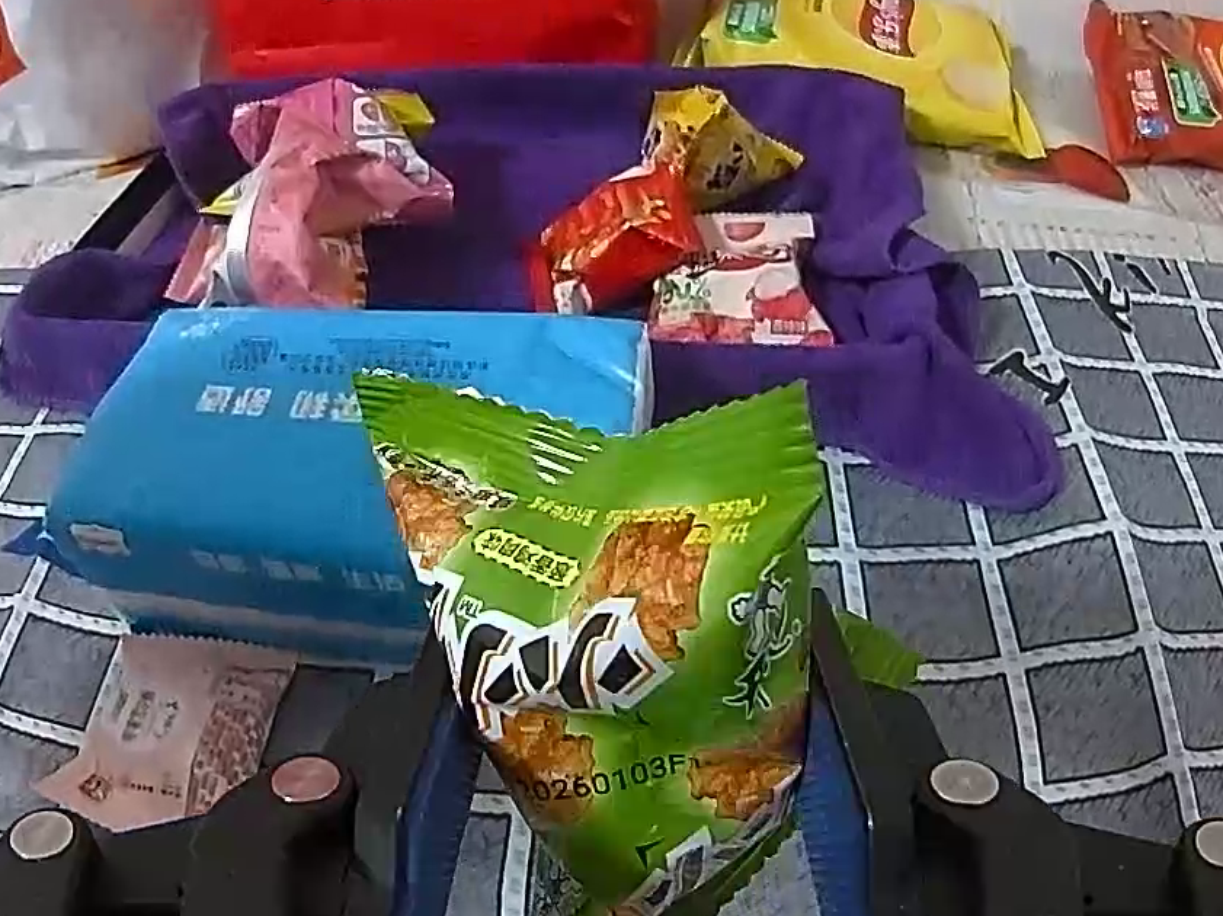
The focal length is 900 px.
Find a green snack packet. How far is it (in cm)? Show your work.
Position in the image: (621, 591)
Edges: (457, 692), (808, 583)
Apparent span = √((808 - 457)² + (692 - 583)²) = 368 px
Physical span ≈ 4.0 cm
Depth = focal length × physical span / apparent span = 900 × 4.0 / 368 = 9.8 cm
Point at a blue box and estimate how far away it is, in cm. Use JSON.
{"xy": [218, 493], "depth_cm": 19.9}
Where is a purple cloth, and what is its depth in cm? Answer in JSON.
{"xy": [525, 138], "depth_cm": 41.9}
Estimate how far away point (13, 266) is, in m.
0.37
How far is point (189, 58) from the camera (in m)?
0.44
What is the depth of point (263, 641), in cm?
22.6
